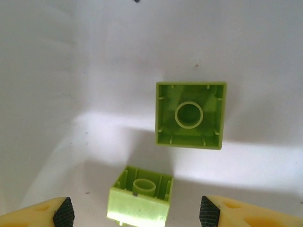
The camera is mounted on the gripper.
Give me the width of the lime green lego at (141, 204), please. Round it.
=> Approximately 3 cm
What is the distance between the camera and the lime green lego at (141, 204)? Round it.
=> Approximately 10 cm
